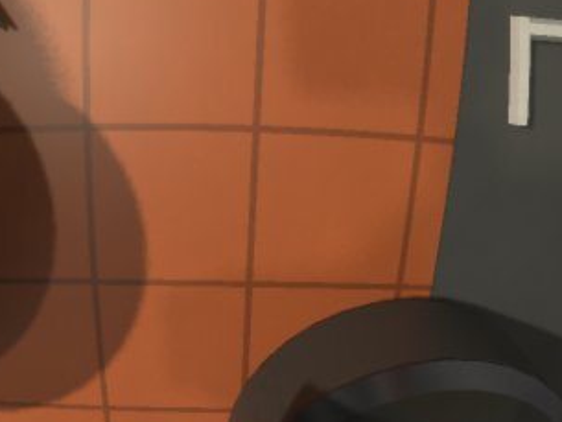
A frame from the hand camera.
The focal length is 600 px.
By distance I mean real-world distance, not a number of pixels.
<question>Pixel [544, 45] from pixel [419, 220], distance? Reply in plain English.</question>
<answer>50 mm</answer>
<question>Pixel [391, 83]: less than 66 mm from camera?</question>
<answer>No</answer>
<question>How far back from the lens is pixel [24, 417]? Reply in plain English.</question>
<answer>Close to 138 mm.</answer>
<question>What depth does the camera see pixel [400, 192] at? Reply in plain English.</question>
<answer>Close to 130 mm.</answer>
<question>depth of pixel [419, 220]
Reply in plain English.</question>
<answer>The depth is 132 mm.</answer>
